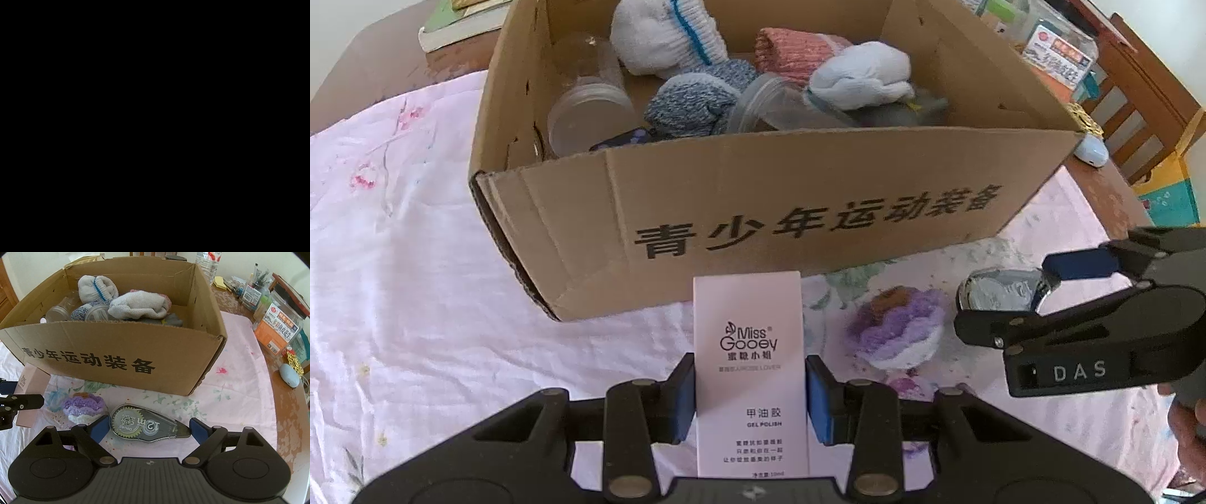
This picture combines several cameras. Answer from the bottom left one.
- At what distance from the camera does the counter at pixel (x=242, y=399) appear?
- approximately 0.181 metres
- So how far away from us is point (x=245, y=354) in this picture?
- approximately 0.221 metres
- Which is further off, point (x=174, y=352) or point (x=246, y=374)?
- point (x=246, y=374)
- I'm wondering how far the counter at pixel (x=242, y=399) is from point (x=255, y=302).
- approximately 0.318 metres
